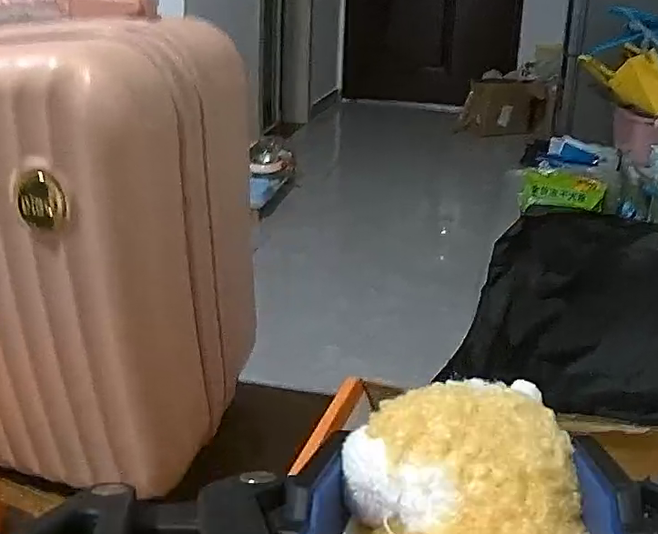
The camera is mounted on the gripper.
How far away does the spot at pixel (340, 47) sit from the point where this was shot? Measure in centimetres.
Estimated at 456.3 centimetres.
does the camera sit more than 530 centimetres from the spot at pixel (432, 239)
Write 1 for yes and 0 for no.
0
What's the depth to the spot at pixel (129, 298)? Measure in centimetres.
I'd say 28.6 centimetres.
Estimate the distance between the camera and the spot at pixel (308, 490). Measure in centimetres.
11.0 centimetres or so.
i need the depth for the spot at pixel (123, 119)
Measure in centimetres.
About 25.7 centimetres from the camera.
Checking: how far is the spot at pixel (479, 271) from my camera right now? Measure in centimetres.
I'd say 236.4 centimetres.
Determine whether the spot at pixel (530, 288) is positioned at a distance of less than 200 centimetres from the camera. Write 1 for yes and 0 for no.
1
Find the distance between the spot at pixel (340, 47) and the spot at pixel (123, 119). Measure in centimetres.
About 454.7 centimetres.
